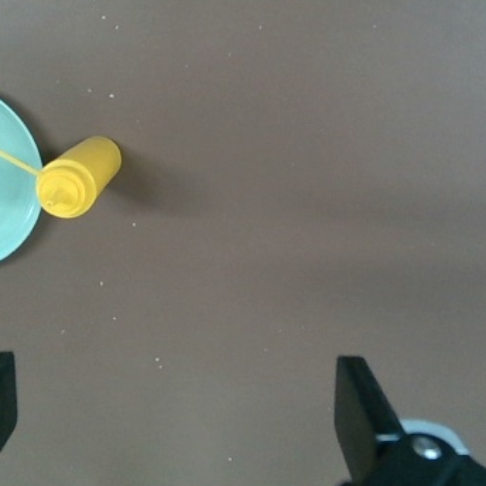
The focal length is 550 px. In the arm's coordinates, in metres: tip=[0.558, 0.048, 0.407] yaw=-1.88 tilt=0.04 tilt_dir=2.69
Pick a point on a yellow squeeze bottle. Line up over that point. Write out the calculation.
Yellow squeeze bottle: at (78, 178)
Going straight down, the gripper lands at: (204, 164)
Offset right in the picture ≈ -0.094 m
Offset up in the picture ≈ 0.013 m (measured parallel to the ground, though from here the point appears below the landing spot)
Picture right, in the arm's axes = (cos(yaw), sin(yaw)) = (cos(-1.88), sin(-1.88)) = (-0.304, -0.953)
Picture up, in the arm's axes = (-sin(yaw), cos(yaw)) = (0.953, -0.304)
Move = offset right × picture right + offset up × picture up = -0.094 × (-0.304, -0.953) + 0.013 × (0.953, -0.304) = (0.041, 0.086) m
Target = tip + move = (0.558, 0.048) + (0.041, 0.086) = (0.599, 0.134) m
Distance to move = √(0.041² + 0.086²) = 0.095 m
Already lined up (within 0.02 m)? 0.095 ≥ 0.02, so no
